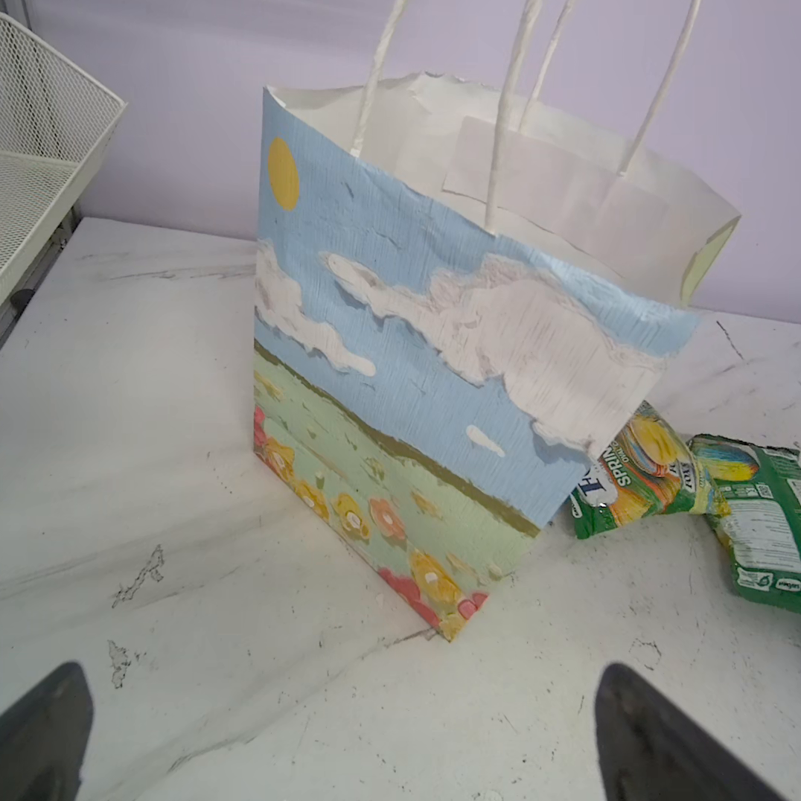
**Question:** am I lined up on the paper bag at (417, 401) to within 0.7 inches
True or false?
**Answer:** false

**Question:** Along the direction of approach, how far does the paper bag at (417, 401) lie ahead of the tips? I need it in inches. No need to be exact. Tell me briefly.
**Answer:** Approx. 7 inches.

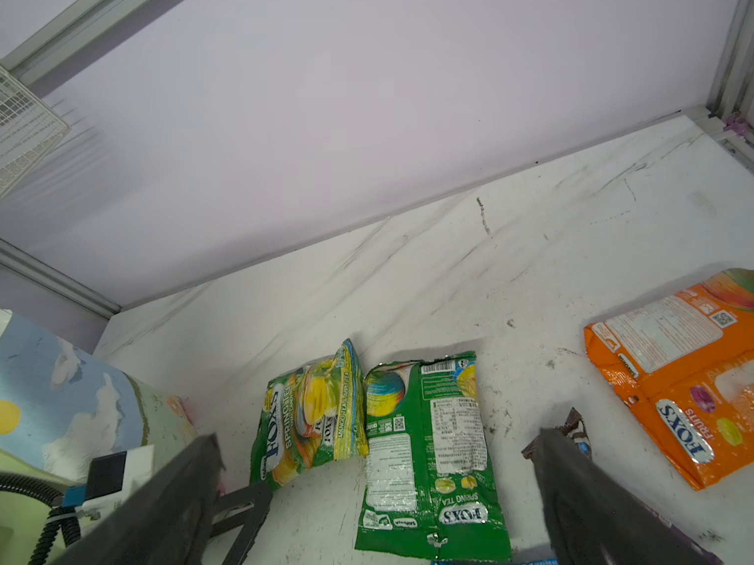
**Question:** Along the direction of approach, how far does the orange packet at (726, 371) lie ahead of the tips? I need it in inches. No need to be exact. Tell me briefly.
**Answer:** Approx. 5 inches.

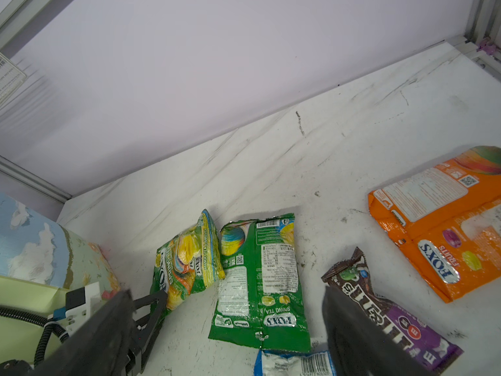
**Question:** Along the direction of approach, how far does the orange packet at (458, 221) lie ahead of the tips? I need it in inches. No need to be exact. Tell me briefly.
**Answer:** Approx. 5 inches.

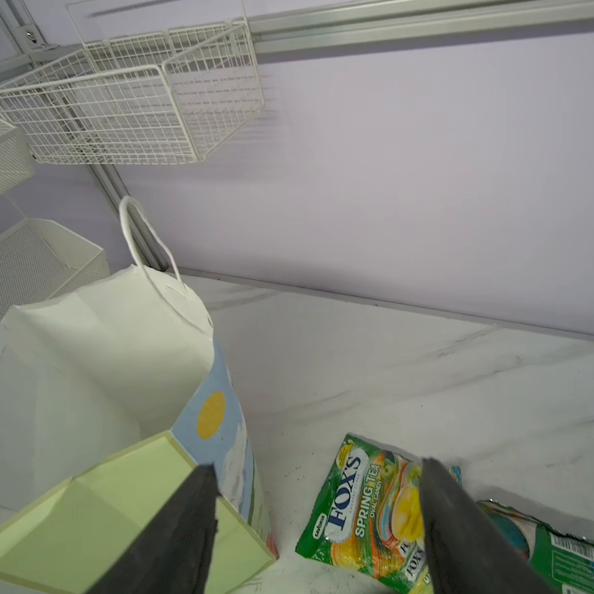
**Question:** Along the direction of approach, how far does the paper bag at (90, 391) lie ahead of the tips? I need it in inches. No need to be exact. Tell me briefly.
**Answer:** Approx. 9 inches.

